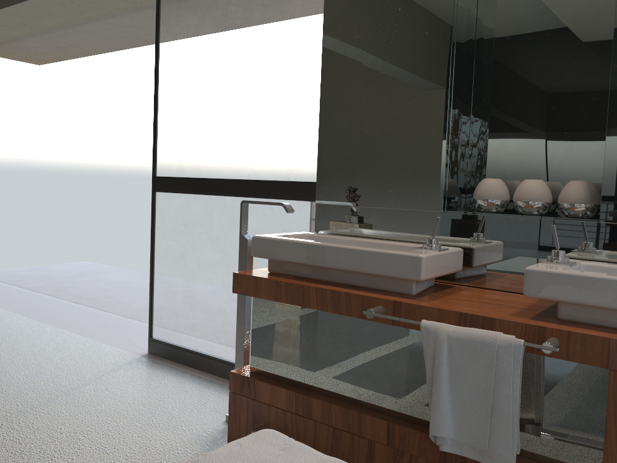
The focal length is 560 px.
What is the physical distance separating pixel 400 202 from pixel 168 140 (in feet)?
14.1

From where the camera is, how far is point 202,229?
222 inches

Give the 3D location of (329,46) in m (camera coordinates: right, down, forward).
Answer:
(0.09, -0.82, 2.46)

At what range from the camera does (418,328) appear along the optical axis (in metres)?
1.75

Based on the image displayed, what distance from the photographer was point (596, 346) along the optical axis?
145 centimetres

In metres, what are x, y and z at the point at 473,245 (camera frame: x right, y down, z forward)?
(0.62, 0.05, 2.11)

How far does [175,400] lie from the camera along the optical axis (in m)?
2.72

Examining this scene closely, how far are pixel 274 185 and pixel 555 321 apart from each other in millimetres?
1558

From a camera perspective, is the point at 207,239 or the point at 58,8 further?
the point at 207,239

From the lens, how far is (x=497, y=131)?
2.25 m

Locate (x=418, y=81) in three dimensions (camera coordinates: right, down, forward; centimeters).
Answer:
(44, -59, 219)

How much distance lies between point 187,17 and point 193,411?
795 centimetres

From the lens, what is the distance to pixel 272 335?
2.17m

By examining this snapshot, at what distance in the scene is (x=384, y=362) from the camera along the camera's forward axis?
188 centimetres

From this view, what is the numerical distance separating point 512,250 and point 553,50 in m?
0.79

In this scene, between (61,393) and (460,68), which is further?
(61,393)

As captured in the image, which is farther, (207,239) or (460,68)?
(207,239)

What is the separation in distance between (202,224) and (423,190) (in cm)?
376

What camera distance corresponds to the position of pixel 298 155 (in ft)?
16.9

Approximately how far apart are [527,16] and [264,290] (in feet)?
4.84

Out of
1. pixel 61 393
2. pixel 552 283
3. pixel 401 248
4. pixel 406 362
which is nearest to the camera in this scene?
pixel 552 283

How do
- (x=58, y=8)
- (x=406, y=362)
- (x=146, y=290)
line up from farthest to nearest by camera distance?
1. (x=146, y=290)
2. (x=58, y=8)
3. (x=406, y=362)

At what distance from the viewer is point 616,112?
1790 mm
